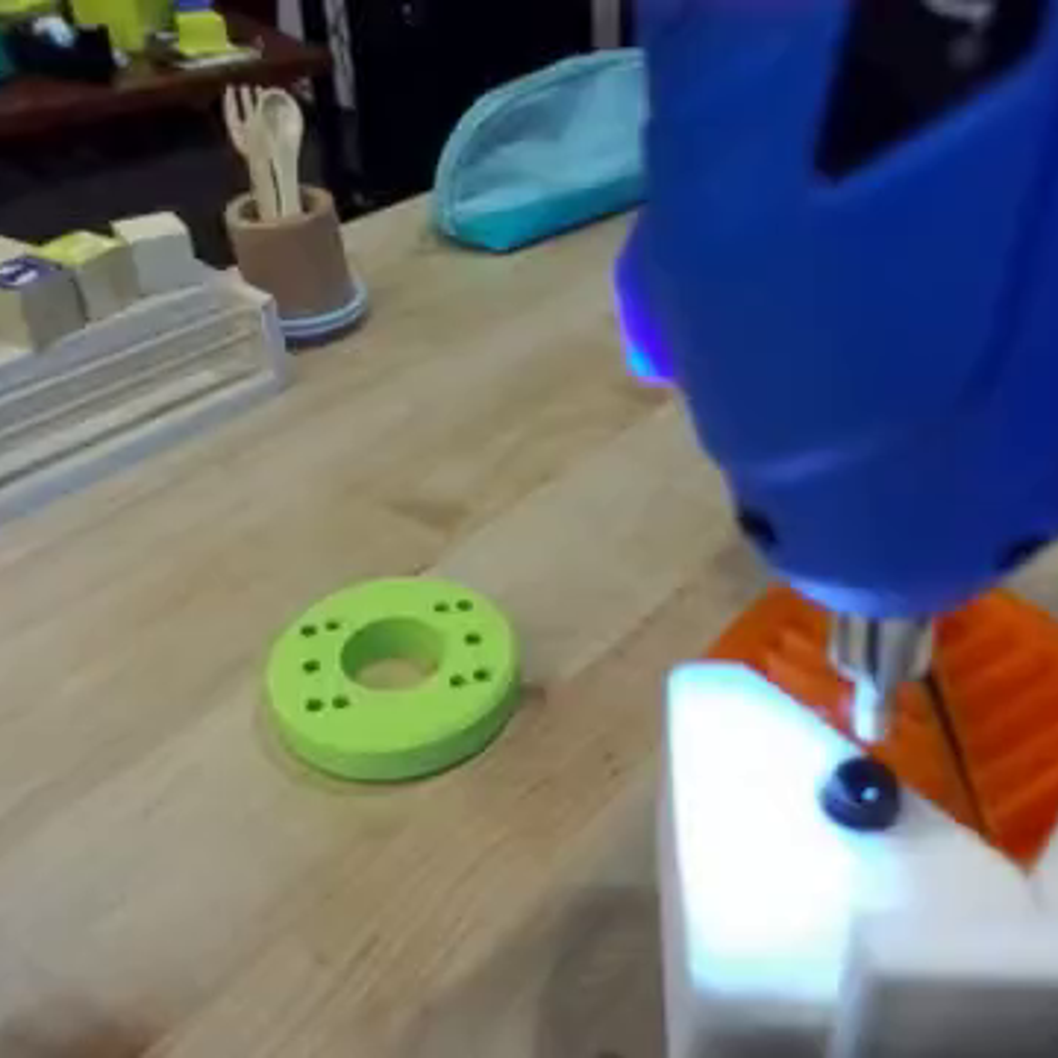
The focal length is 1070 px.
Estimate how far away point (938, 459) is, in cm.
8.7
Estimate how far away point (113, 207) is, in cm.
275.6
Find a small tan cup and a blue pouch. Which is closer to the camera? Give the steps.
Small tan cup: pixel (289, 251), depth ≈ 57.6 cm
Blue pouch: pixel (539, 166), depth ≈ 70.8 cm
Depths: 57.6 < 70.8
Closer to the camera: small tan cup
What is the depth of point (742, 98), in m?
0.076
